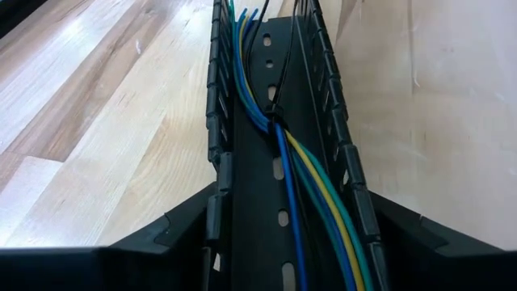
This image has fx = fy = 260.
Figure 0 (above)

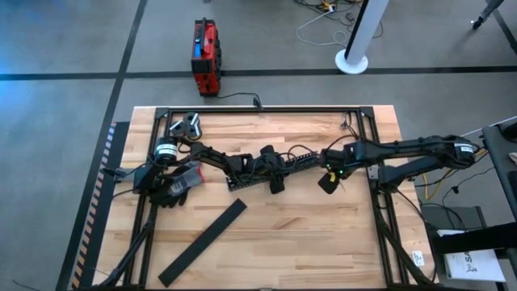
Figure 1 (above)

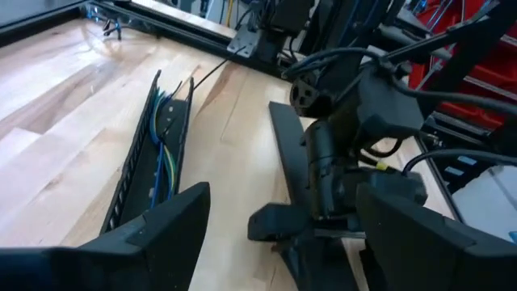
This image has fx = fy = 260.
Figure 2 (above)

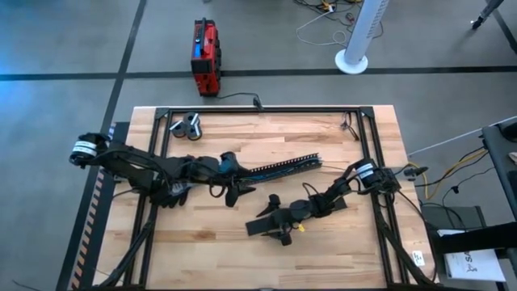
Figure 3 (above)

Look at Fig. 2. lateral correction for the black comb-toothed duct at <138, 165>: Left
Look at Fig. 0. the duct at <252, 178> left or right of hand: Left
